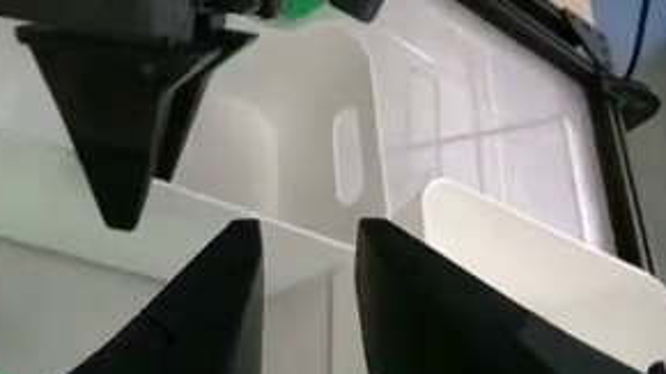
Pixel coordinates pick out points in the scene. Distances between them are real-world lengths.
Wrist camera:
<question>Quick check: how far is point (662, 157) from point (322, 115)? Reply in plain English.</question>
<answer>Close to 105.6 inches.</answer>
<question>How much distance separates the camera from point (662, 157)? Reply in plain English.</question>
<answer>Point (662, 157) sits about 111.5 inches away.</answer>
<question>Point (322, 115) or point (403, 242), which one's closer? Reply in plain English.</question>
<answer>Point (403, 242) is closer.</answer>
